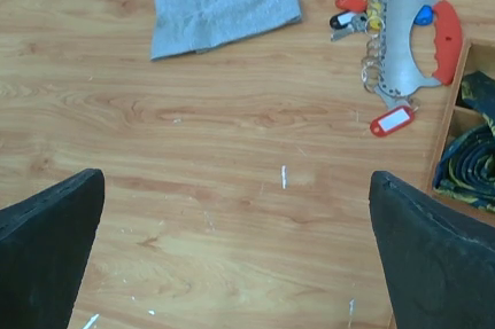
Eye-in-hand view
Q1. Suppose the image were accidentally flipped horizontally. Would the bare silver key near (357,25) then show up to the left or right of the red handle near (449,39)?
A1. right

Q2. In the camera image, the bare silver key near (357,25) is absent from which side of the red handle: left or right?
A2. right

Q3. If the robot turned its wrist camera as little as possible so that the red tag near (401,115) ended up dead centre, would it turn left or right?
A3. right

